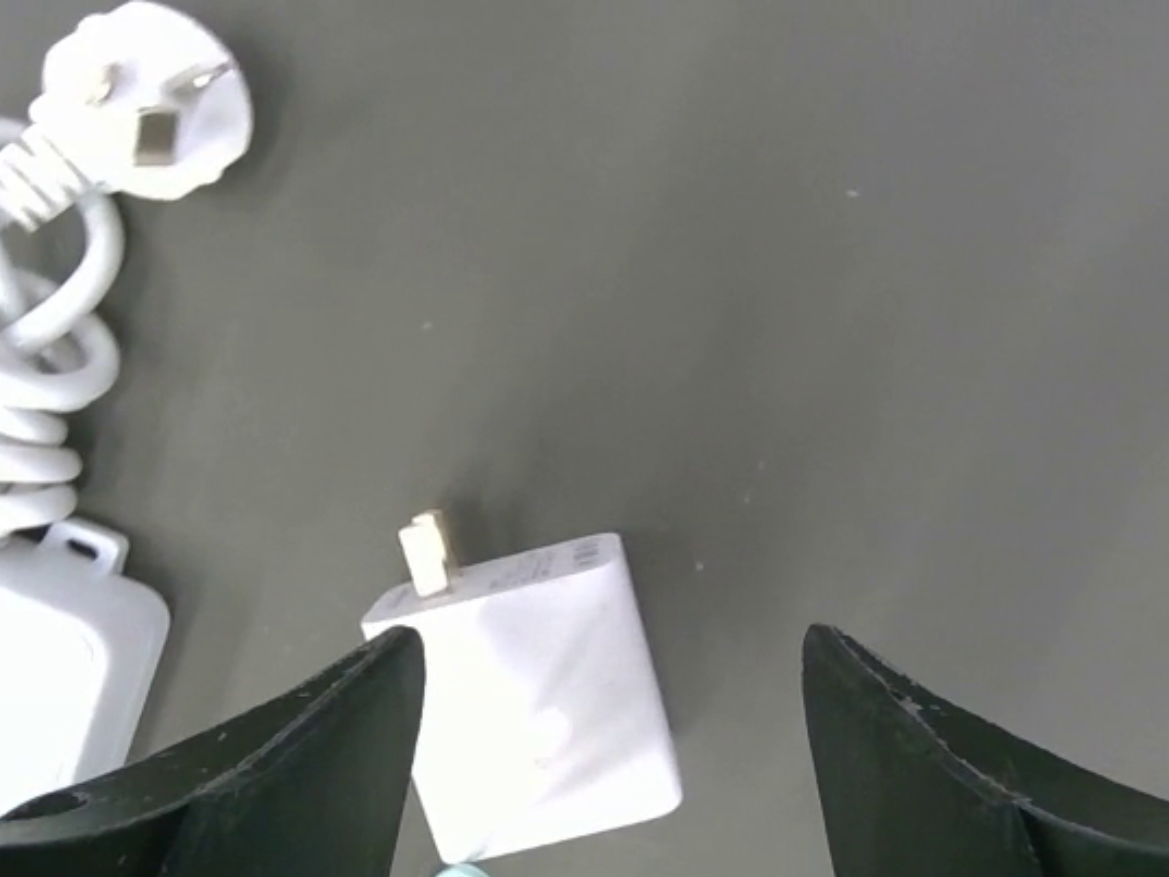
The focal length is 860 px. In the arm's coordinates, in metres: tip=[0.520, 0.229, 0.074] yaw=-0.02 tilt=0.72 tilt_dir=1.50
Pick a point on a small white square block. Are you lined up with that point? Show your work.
Small white square block: pixel (549, 697)
Going straight down, the gripper lands at: (609, 617)
Gap right in the picture ≈ -0.012 m
Gap up in the picture ≈ -0.016 m
Picture right, in the arm's axes = (cos(yaw), sin(yaw)) = (cos(-0.02), sin(-0.02)) = (1.000, -0.020)
Picture up, in the arm's axes = (-sin(yaw), cos(yaw)) = (0.020, 1.000)
Move = gap right · picture right + gap up · picture up = -0.012 · (1.000, -0.020) + (-0.016) · (0.020, 1.000) = (-0.012, -0.016) m
Target = tip + move = (0.520, 0.229) + (-0.012, -0.016) = (0.508, 0.213) m
Length of the move = √((-0.012)² + (-0.016)²) = 0.02000 m
Lined up (within 0.02 m)? 0.02000 ≥ 0.02, so no
